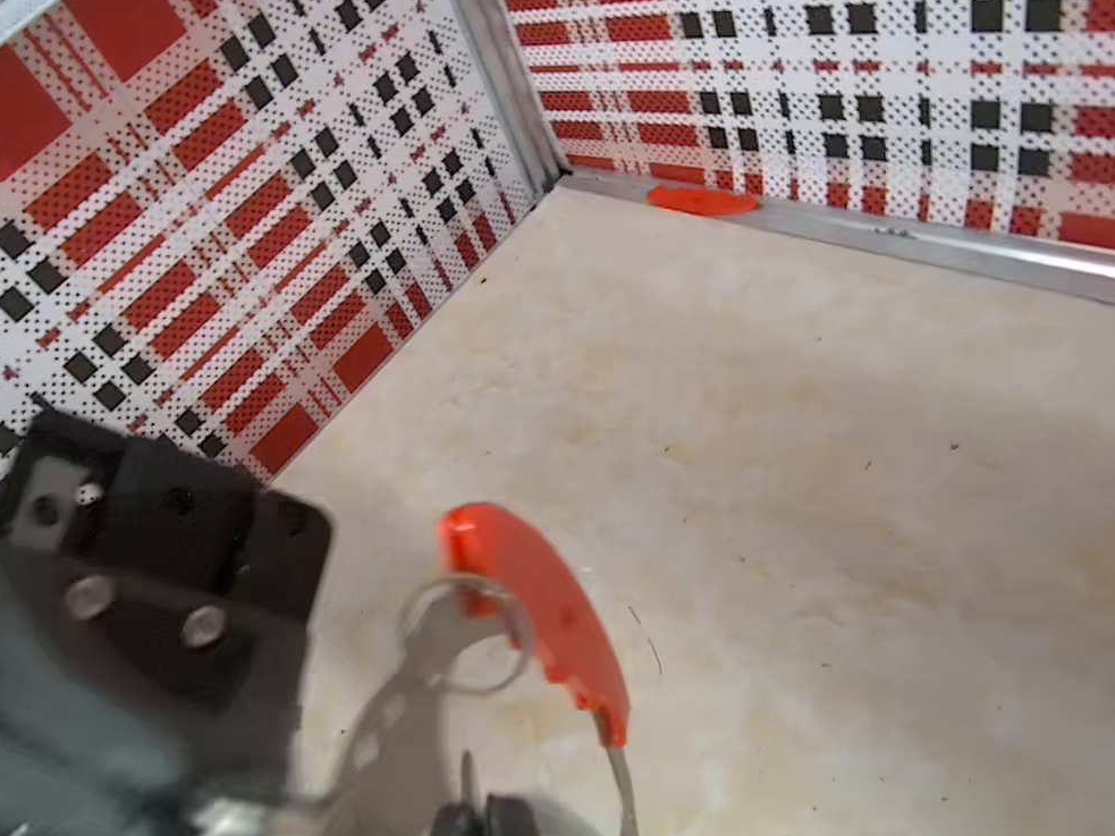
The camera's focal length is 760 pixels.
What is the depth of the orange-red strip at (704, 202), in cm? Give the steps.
True span ~ 10.7 cm
Opposite edges: (647, 197), (757, 207)
Span in the image = sqrt((757 - 647)**2 + (207 - 197)**2) = 110 px
Depth = focal length * true span / span in the image = 760 * 10.7 / 110 = 73.9 cm
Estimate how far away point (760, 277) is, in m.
0.609
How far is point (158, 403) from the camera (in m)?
0.690
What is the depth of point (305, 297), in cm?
75.0
